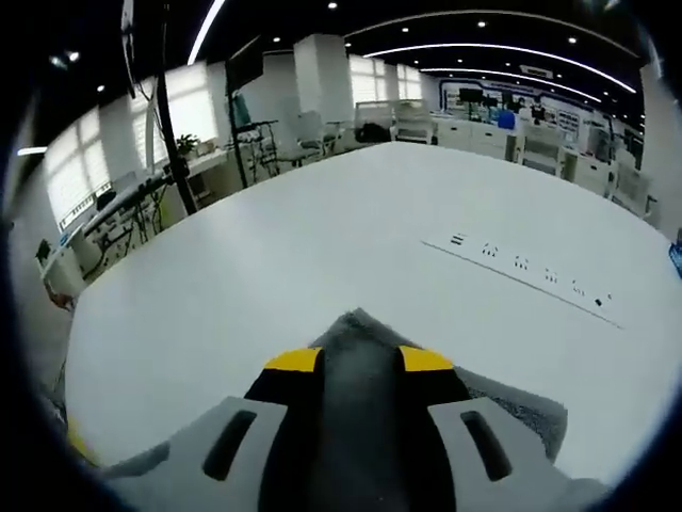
(1) I need to know: is pixel (291, 156) nearer the camera than the power strip at pixel (522, 271) is? (Y/N)
Solution: N
(2) Please tell me the depth of pixel (206, 336) as seen from the camera. Measure in inches.
Solution: 6.4
(3) How far does pixel (377, 430) lie from the point of view of this shot, in inches?
Solution: 3.6
(4) What is the range offset of pixel (534, 251) behind pixel (519, 344), in inches?
Solution: 3.4
(5) From where the camera is, is pixel (346, 380) the more distant one compared to pixel (260, 101)? (Y/N)
Solution: N
(6) From pixel (534, 251), how far is the power strip at pixel (522, 271), in inches?
Solution: 2.1
